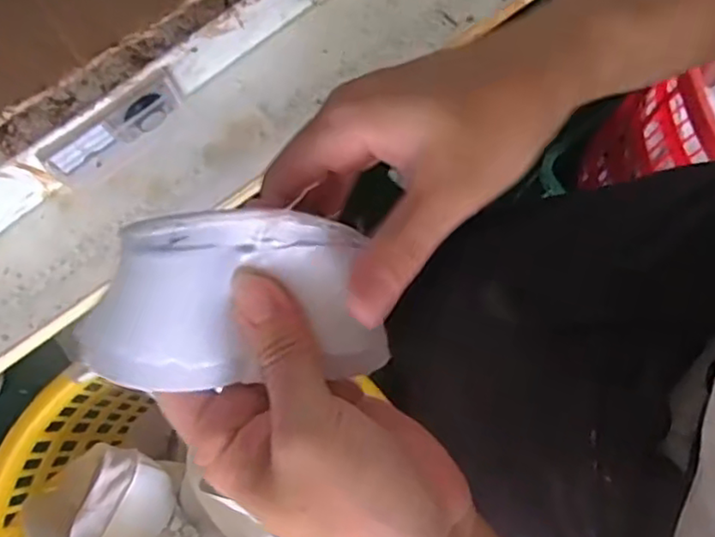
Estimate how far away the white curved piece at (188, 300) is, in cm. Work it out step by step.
Edge pixels: (79, 359), (386, 333)
Actual size ≈ 10.9 cm
Size in pixels = √((386 − 79)² + (359 − 333)²) = 308 px
Focal length ≈ 650 px
Distance from the camera = focal length × actual size ÷ size in pixels = 650 × 10.9 ÷ 308 = 23.0 cm
